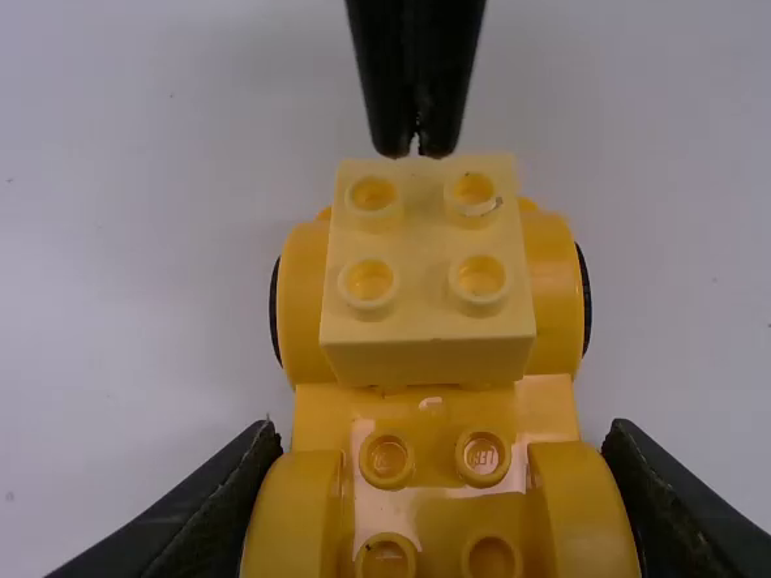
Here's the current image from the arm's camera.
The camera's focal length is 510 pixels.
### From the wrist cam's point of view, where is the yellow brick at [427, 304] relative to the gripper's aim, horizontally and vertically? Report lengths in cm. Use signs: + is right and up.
(-0.1, 3.6)

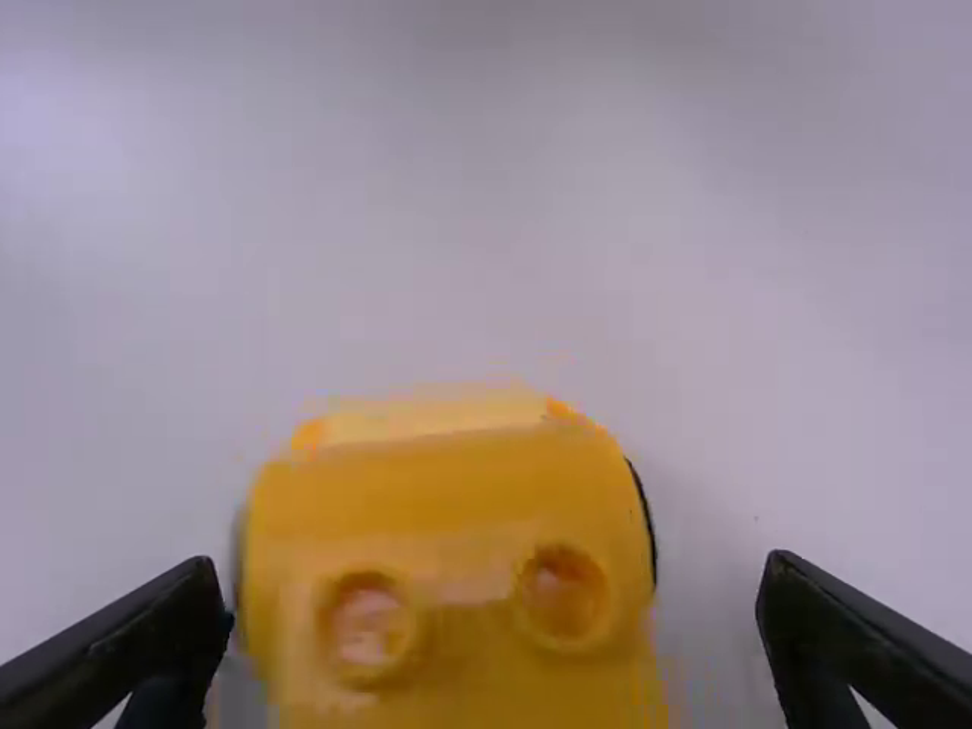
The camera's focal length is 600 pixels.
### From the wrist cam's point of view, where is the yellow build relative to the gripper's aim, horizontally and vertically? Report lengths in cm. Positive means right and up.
(-0.6, 1.9)

